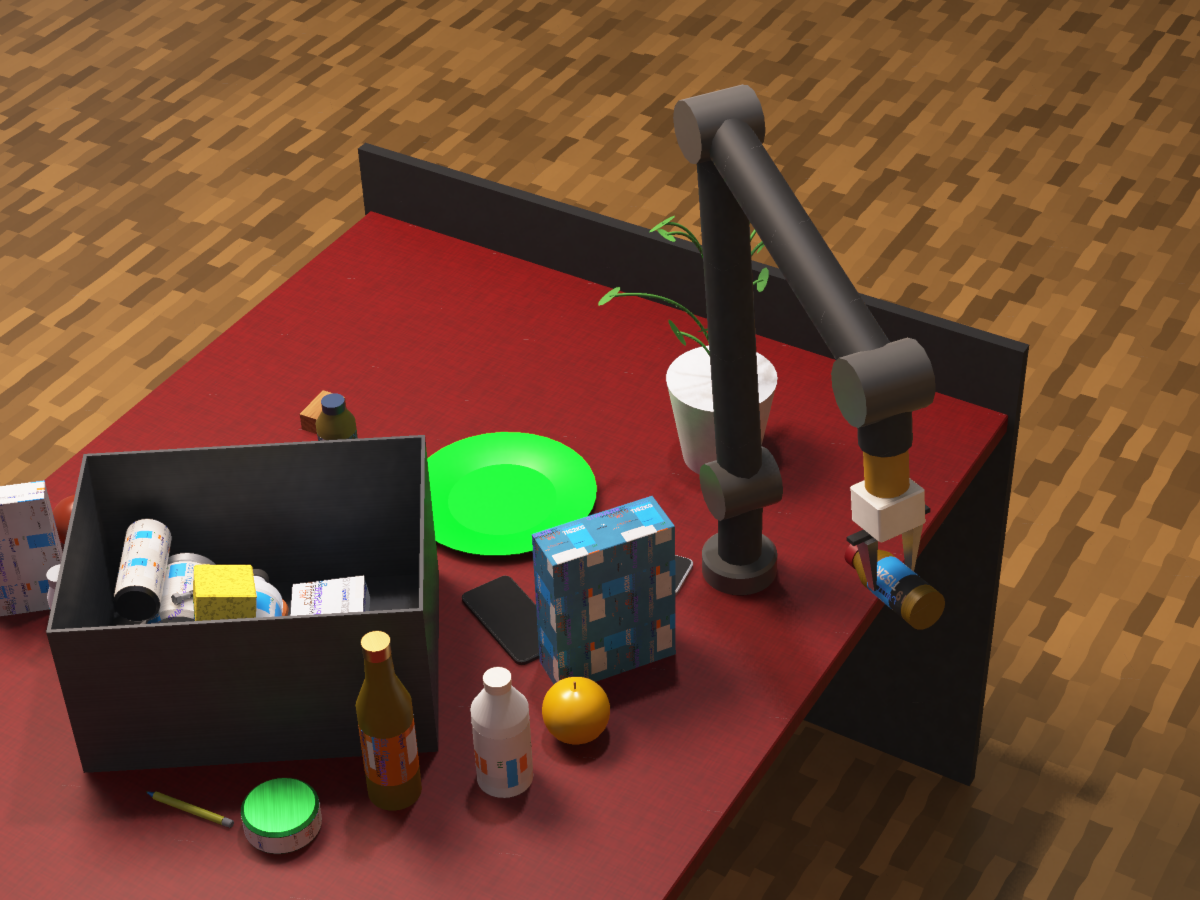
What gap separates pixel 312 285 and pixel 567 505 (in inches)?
25.42

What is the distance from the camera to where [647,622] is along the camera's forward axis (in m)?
2.46

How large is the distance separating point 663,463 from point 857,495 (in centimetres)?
67.2

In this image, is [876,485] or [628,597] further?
[628,597]

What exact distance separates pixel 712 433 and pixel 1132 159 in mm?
2356

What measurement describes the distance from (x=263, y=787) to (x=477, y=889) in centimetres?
26.7

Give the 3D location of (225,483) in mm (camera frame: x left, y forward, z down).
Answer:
(445, 2517, 40)

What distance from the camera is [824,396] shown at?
288.7 centimetres

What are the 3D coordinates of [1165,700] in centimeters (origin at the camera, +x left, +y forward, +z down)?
(-91.7, 343.6, 40.6)

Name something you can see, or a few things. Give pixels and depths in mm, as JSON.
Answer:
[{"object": "phone", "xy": [506, 617], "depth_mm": 2555}]

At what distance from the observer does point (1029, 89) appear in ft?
16.28

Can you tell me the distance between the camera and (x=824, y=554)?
263.9 centimetres

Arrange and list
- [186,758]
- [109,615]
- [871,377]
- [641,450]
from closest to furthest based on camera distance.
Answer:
[871,377] → [186,758] → [109,615] → [641,450]

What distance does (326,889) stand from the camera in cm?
225.1

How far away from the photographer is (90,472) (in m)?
2.50

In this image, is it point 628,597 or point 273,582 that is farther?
point 273,582

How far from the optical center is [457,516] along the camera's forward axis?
2708 millimetres

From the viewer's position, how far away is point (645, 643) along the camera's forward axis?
2.48 meters
